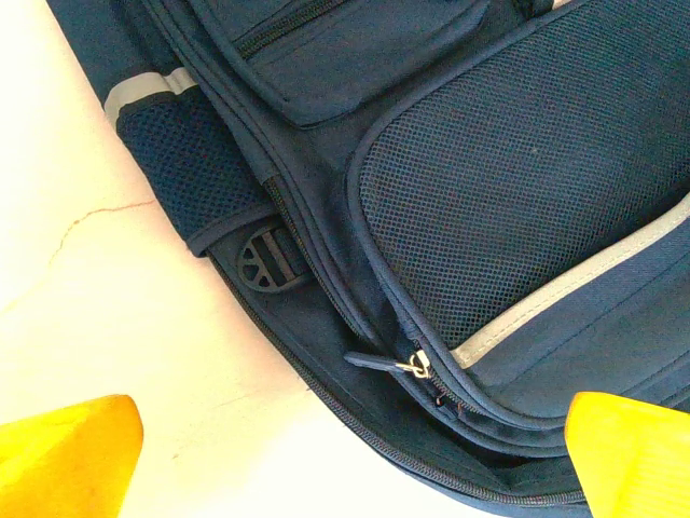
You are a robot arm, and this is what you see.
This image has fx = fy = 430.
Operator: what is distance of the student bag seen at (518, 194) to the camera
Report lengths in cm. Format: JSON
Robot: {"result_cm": 18.2}
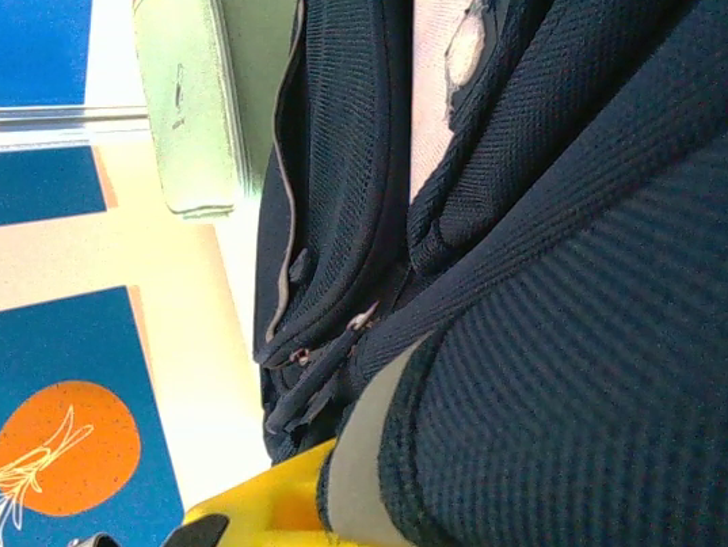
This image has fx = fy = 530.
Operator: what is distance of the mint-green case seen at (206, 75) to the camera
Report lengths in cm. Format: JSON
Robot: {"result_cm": 40.9}
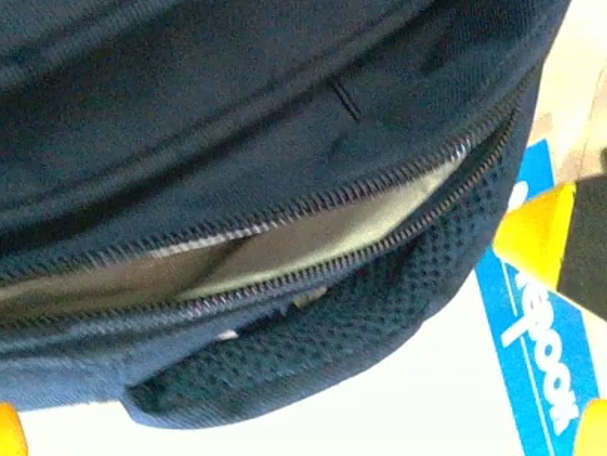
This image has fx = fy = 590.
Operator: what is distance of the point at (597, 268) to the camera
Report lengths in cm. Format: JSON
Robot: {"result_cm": 17.6}
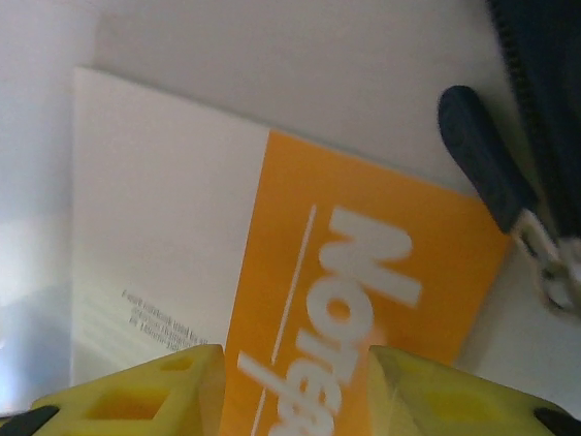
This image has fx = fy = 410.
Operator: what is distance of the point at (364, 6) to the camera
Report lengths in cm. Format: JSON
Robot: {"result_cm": 8.8}
